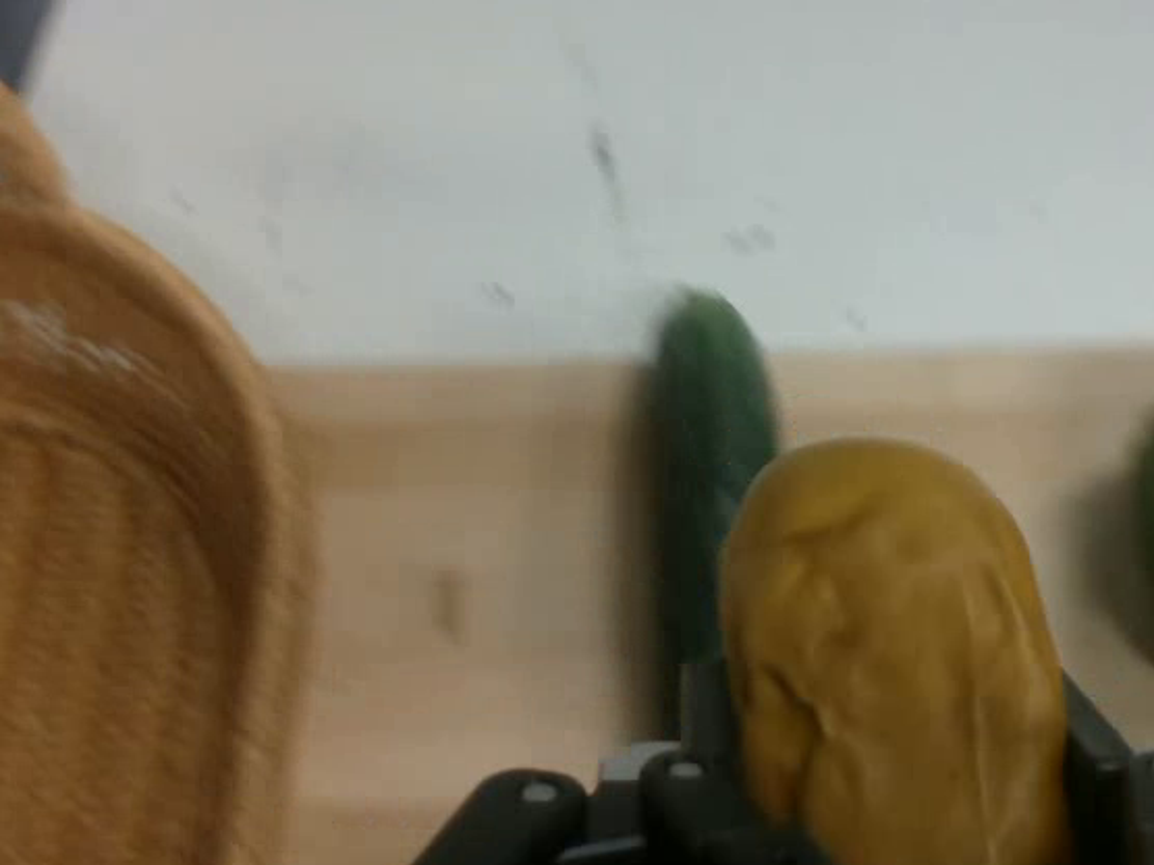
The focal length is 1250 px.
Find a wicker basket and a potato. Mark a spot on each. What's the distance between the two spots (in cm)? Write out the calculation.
Wicker basket: at (123, 625), depth ~ 36.9 cm
Potato: at (891, 673), depth ~ 14.6 cm
Difference across the image ~ 18.5 cm
Depth difference = 36.9 - 14.6 = 22.3 cm
Total distance = sqrt(difference across the image**2 + depth difference**2) = sqrt(18.5**2 + 22.3**2) = 29.0 cm
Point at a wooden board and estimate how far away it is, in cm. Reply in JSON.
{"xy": [476, 604], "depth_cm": 36.8}
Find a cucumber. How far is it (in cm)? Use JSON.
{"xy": [708, 478], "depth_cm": 34.0}
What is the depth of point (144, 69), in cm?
43.9
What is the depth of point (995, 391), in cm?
38.3
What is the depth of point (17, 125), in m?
0.319
